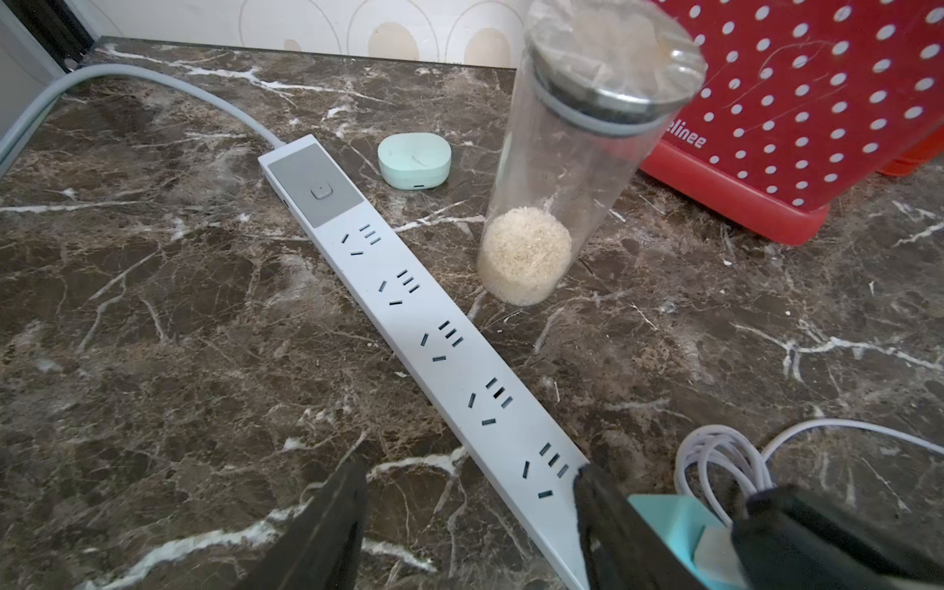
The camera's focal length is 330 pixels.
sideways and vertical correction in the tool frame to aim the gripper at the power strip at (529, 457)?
right: 1.3 in, down: 2.4 in
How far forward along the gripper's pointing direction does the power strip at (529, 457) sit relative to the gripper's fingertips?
~2.2 in
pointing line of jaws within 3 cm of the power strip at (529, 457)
no
